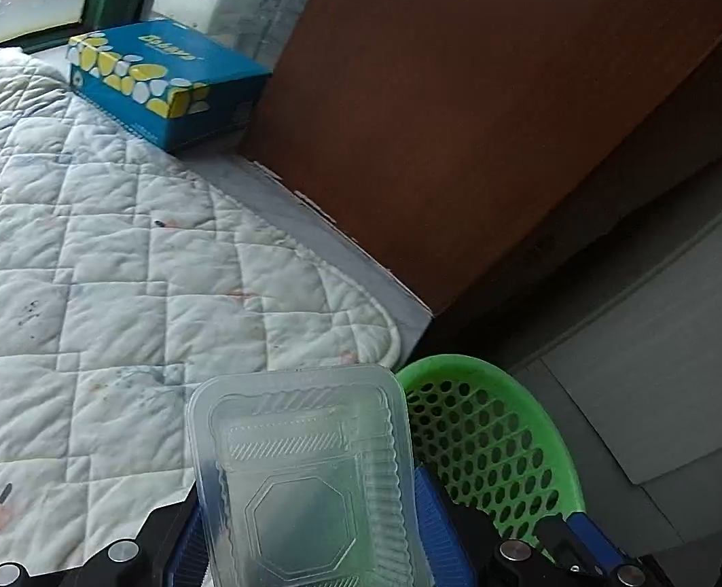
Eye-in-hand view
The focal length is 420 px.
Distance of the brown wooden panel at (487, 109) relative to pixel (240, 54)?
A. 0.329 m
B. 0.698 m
A. 0.329 m

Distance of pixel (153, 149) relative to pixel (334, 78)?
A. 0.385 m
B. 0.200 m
B. 0.200 m

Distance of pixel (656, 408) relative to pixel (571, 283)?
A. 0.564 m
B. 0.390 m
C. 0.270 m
C. 0.270 m

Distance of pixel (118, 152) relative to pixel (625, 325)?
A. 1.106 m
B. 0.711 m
B. 0.711 m

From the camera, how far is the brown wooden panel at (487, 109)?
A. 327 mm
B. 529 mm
A. 327 mm

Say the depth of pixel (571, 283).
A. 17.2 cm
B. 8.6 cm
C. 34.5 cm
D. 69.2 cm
D. 69.2 cm

